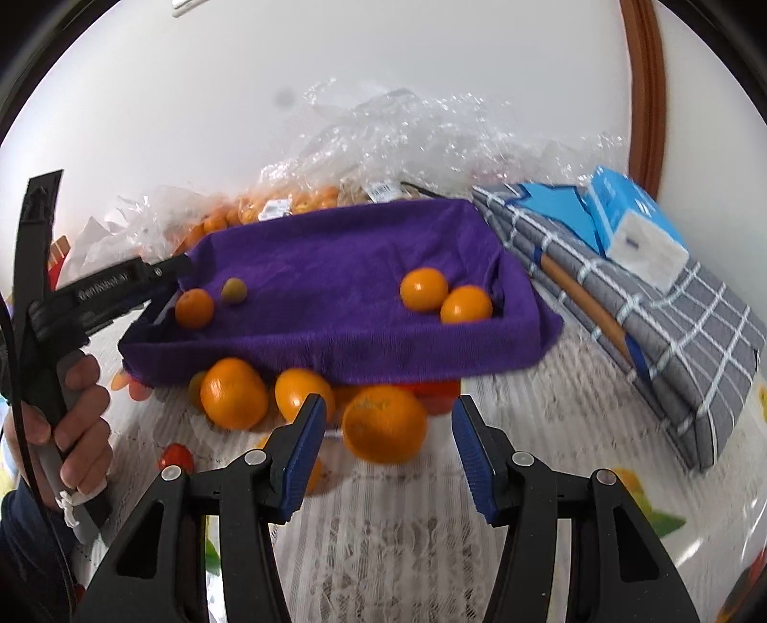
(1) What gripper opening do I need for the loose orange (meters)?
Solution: 0.042 m.
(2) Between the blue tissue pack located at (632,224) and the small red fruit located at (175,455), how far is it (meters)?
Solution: 0.378 m.
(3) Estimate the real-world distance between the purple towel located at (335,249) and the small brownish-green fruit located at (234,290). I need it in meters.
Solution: 0.117 m.
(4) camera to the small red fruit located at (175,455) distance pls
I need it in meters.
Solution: 0.129 m.
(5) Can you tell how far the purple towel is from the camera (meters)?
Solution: 0.307 m.
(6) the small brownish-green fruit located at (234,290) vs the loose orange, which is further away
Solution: The small brownish-green fruit.
